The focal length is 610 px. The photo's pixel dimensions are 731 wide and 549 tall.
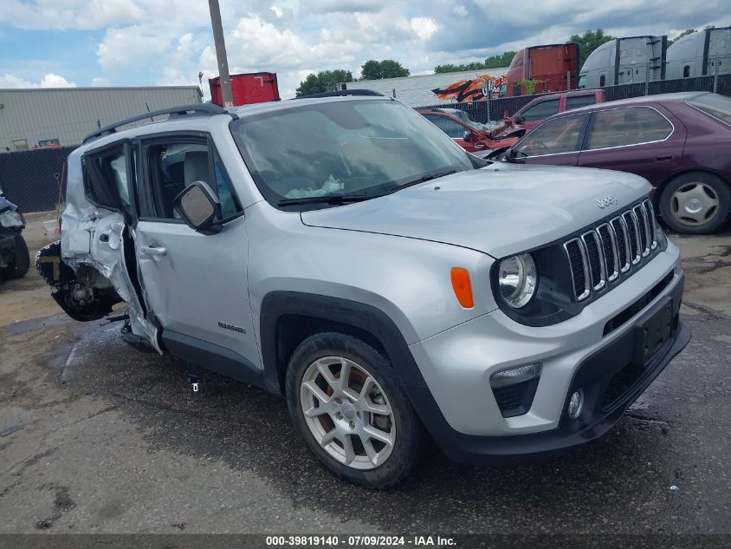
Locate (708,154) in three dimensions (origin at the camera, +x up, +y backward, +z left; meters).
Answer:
(1.30, -6.67, -3.73)

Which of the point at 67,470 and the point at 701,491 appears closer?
the point at 701,491

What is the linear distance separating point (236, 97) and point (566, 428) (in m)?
19.0

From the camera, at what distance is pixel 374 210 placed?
291cm

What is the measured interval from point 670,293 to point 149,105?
37.3m

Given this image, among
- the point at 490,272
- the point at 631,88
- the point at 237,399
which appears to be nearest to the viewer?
the point at 490,272

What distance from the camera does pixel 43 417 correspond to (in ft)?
14.0

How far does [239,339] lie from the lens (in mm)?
3302

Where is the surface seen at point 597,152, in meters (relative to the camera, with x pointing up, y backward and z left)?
(1.48, -7.42, -2.80)

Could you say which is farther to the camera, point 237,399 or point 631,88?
point 631,88

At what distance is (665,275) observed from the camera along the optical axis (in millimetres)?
2995

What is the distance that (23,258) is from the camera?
29.5 ft

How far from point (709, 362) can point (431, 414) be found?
8.03 feet

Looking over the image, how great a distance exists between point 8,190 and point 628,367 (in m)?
19.8

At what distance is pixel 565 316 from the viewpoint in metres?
2.42

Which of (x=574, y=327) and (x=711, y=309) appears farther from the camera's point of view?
(x=711, y=309)

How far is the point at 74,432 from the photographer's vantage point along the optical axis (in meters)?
3.96

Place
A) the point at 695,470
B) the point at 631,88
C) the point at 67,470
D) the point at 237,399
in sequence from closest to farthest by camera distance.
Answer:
the point at 695,470 → the point at 67,470 → the point at 237,399 → the point at 631,88

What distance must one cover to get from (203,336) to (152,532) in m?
1.12

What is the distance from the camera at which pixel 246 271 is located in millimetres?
3082

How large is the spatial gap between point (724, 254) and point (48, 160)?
1836cm

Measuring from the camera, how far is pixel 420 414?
2.51m

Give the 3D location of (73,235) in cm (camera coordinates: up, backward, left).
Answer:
(30, -471, 224)
